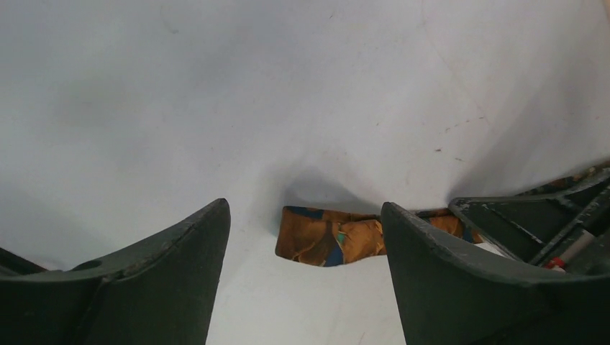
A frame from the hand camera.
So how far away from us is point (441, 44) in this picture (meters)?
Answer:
0.265 meters
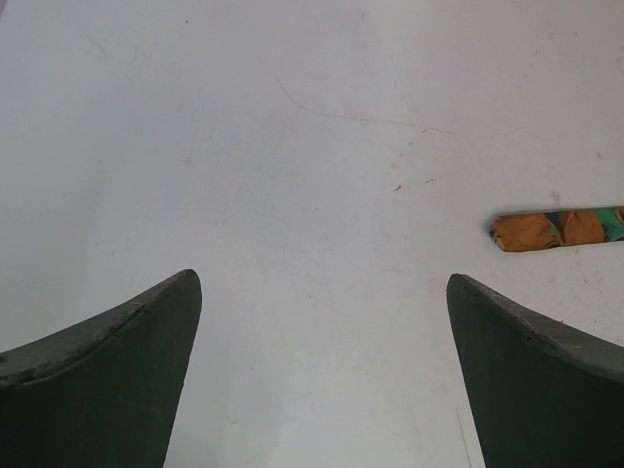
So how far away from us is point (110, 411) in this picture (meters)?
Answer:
0.091 meters
